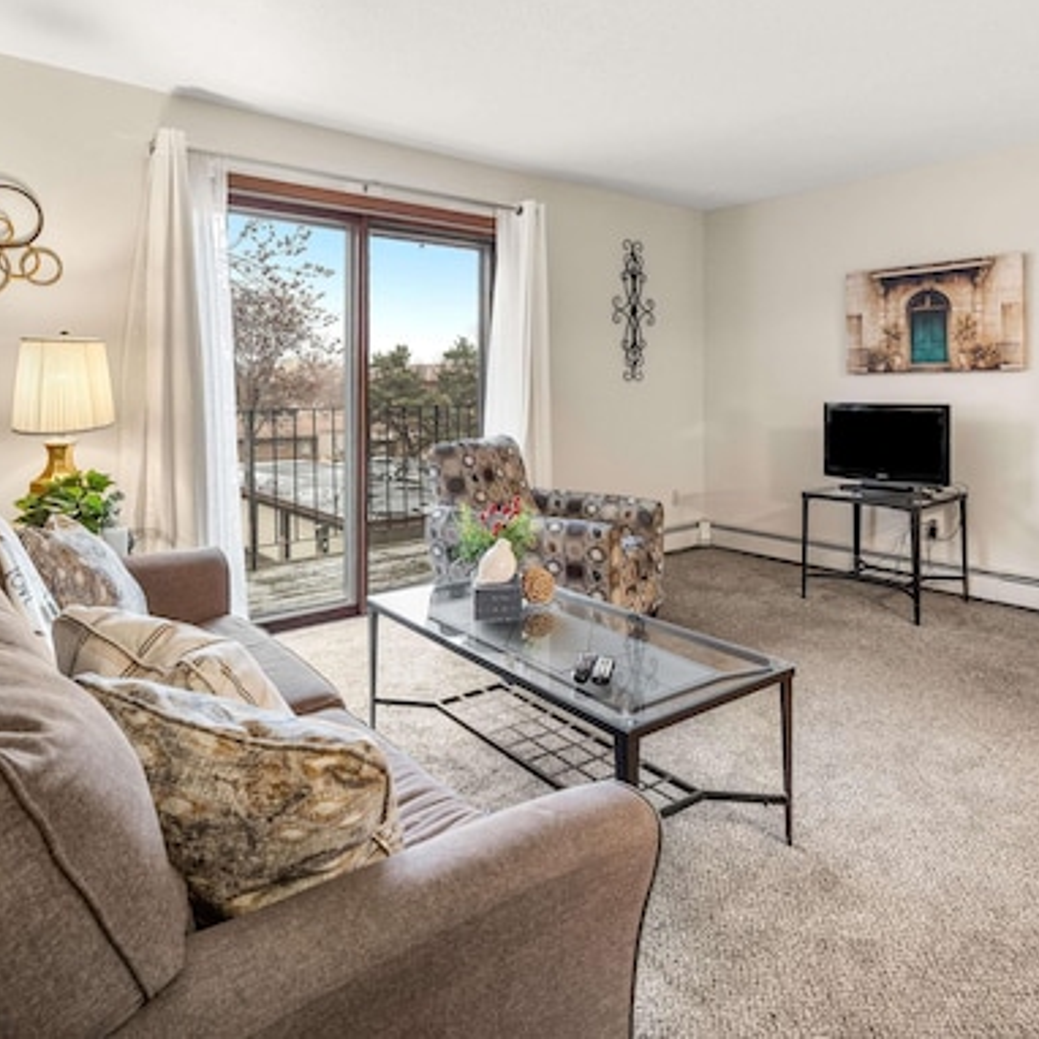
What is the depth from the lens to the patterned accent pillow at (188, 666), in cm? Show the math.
Opposite edges: (54, 640), (270, 678)
Real size across the view ≈ 33.0 cm
Apparent size = √((270 - 54)² + (678 - 640)²) = 219 px
Focal length ≈ 810 px
Distance from the camera = focal length · real size / apparent size = 810 · 33.0 / 219 = 122.1 cm
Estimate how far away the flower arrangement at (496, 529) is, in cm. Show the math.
Opposite edges: (459, 531), (535, 531)
Real size across the view ≈ 26.0 cm
Apparent size = 535 - 459 = 76 px
Distance from the camera = focal length · real size / apparent size = 810 · 26.0 / 76 = 277.1 cm
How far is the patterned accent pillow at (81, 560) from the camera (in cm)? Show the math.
Opposite edges: (15, 525), (148, 611)
Real size across the view ≈ 39.4 cm
Apparent size = √((148 - 15)² + (611 - 525)²) = 158 px
Distance from the camera = focal length · real size / apparent size = 810 · 39.4 / 158 = 202.0 cm
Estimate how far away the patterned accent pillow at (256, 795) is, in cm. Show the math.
Opposite edges: (74, 679), (394, 850)
Real size across the view ≈ 41.3 cm
Apparent size = √((394 - 74)² + (850 - 679)²) = 363 px
Distance from the camera = focal length · real size / apparent size = 810 · 41.3 / 363 = 92.2 cm
